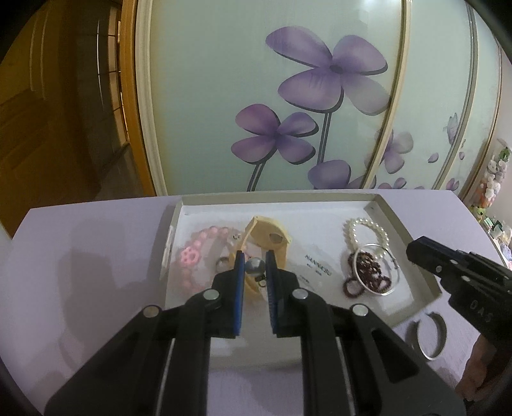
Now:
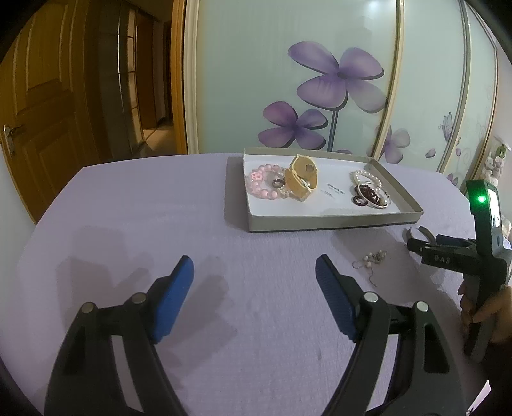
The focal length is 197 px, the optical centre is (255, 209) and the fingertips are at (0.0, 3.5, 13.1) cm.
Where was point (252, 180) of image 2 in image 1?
[180, 266]
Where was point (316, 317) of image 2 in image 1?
out of view
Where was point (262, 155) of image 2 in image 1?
[208, 206]
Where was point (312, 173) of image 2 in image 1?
[280, 244]
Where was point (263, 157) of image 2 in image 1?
[211, 208]
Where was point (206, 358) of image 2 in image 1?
out of view
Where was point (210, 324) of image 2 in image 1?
out of view
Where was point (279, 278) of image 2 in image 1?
out of view
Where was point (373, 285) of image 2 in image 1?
out of view
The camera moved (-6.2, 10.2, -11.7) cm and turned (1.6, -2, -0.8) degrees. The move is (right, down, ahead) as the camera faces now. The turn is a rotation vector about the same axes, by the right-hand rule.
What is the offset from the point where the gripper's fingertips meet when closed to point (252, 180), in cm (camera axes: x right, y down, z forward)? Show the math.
Match in image 1: (180, 266)
Lens distortion: small
With the camera's turn undone = (180, 266) rotated by (-1.6, 2, 0.8) degrees = (186, 270)
Parallax in y = 270 - 180 = 90 px
Pixels from centre = 270 - 209 = 61 px
Depth = (focal length · move down - pixels from centre · move ahead) / parallax = (197 · 10.2 - 61 · (-11.7)) / 90 = (2009.4 - (-713.7)) / 90 = 2723.1 / 90 = 30.3 cm
Right of the camera = (x - centre x) · depth / focal length = (252 - 255) · 30.3 / 197 = -0.5 cm
Down from the camera = (y - centre y) · depth / focal length = (180 - 209) · 30.3 / 197 = -4.5 cm
Offset = (right, down, depth) - fingertips = (-0.5, -4.5, 30.3) - (0.0, 3.5, 13.1) = (-0.5, -8.0, 17.2) cm
Between the fingers? no
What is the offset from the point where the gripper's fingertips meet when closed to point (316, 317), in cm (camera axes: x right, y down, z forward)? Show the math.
Match in image 1: out of view, so can't triangulate
Depth by eye ≈ 15.3 cm
Right of the camera ≈ 5.6 cm
Down from the camera ≈ 9.9 cm
Offset = (right, down, depth) - fingertips = (5.6, 9.9, 15.3) - (0.0, 3.5, 13.1) = (5.6, 6.4, 2.2) cm
Between the fingers? no
